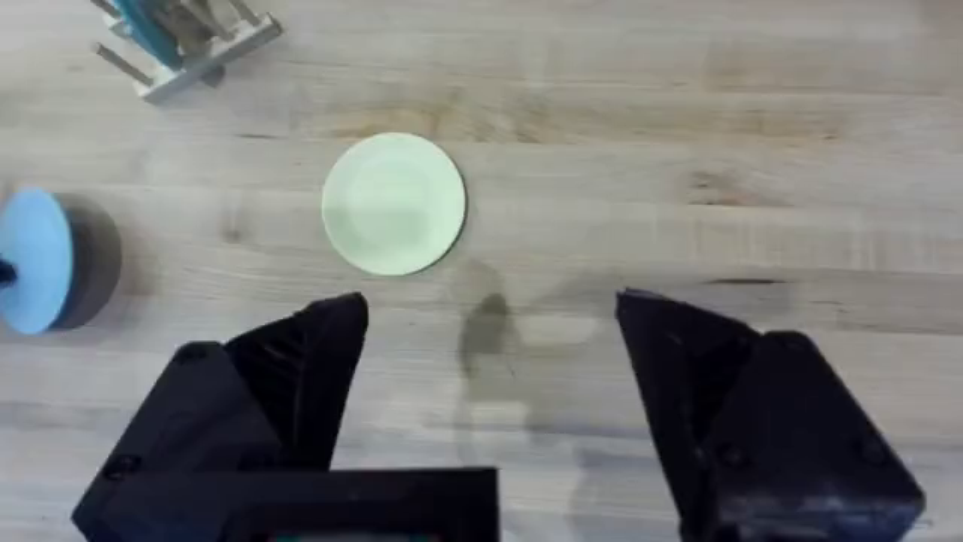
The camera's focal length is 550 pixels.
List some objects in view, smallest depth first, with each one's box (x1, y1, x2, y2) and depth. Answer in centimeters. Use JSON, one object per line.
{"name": "blue plate", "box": [114, 0, 182, 69], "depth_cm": 38.3}
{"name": "light green plate", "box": [322, 132, 466, 276], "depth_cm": 43.5}
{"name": "blue plate", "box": [0, 188, 74, 334], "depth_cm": 44.8}

